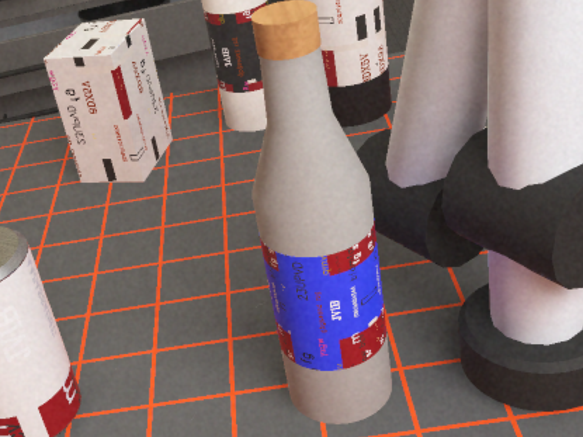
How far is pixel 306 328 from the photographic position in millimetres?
468

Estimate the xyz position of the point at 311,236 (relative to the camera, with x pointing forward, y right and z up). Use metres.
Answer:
(0.435, 0.009, -0.009)

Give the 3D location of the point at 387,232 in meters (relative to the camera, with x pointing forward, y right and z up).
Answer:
(0.535, 0.056, -0.008)

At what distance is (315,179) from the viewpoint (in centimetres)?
42.5

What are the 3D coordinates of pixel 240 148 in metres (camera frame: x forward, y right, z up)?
(0.798, -0.046, 0.063)

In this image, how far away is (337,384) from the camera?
1.597ft

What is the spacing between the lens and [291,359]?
1.612ft

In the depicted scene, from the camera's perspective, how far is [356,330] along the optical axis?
18.53 inches

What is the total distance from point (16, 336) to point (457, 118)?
0.863 feet

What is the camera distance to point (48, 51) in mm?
1649

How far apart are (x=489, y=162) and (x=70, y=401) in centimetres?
27.6

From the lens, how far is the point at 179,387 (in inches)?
21.44

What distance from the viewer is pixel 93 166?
0.77 meters

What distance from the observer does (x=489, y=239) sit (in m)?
0.46
